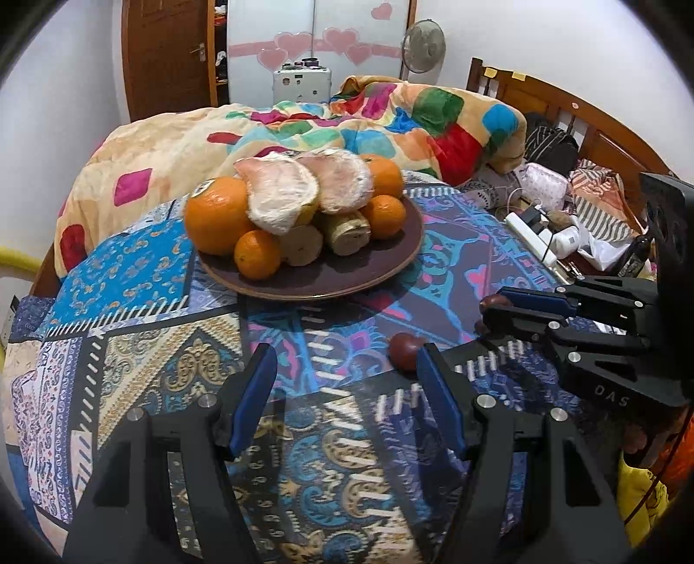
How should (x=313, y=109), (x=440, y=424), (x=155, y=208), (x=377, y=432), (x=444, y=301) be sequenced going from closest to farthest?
(x=440, y=424) < (x=377, y=432) < (x=444, y=301) < (x=155, y=208) < (x=313, y=109)

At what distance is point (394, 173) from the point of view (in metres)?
0.22

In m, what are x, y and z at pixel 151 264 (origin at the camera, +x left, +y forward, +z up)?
(0.183, 0.199, 0.014)

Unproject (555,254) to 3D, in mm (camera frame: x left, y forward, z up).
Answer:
(-536, 534, 67)

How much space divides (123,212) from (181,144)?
0.673 ft

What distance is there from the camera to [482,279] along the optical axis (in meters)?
0.20

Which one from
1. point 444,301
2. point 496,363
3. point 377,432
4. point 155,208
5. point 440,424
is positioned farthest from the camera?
point 155,208

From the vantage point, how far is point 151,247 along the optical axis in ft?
0.69

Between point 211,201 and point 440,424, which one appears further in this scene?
point 211,201

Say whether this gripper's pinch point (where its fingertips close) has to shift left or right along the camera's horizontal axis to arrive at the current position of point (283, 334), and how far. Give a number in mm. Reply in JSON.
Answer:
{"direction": "left", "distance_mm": 40}

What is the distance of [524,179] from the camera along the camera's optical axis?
741 millimetres

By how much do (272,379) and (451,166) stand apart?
0.60 meters

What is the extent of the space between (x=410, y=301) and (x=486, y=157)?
1.824 ft

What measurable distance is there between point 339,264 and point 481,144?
0.54 metres

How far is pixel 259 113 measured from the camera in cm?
76.1

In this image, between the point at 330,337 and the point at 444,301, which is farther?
the point at 444,301

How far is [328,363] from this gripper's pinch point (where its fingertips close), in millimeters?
25

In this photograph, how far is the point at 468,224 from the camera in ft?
0.84

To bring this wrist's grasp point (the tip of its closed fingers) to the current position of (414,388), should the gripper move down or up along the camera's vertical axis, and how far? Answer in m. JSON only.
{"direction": "down", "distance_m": 0.026}

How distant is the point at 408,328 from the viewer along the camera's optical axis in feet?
0.55

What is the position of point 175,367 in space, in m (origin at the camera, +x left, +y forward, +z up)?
(0.110, 0.137, -0.055)

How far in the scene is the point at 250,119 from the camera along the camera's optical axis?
686 mm

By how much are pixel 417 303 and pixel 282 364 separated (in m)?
0.10

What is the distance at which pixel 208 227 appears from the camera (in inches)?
6.36

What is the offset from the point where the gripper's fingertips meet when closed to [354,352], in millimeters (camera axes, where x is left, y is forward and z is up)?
(-4, 23, -8)

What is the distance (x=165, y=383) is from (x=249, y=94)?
6.630 ft
